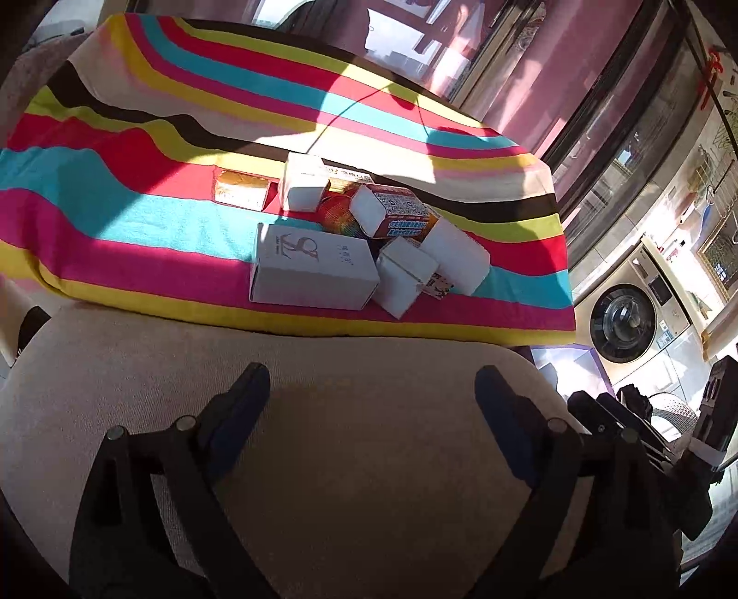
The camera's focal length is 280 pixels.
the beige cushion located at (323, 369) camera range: 6 in
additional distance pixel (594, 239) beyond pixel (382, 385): 44 in
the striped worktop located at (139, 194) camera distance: 7 in
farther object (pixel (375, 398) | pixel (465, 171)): pixel (465, 171)
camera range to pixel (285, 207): 10 in
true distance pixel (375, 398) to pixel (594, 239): 69 in
